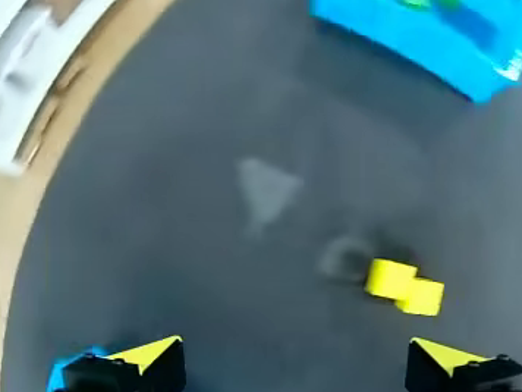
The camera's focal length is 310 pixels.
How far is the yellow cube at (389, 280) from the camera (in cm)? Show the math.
Real size ≈ 3.0 cm
Endpoints: (386, 296), (394, 262)
Size in pixels = √((394 - 386)² + (296 - 262)²) = 35 px
Distance = focal length × real size / size in pixels = 310 × 3.0 / 35 = 26.6 cm
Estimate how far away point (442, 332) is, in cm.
27.8
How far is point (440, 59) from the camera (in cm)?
25.7
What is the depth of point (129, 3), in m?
1.075
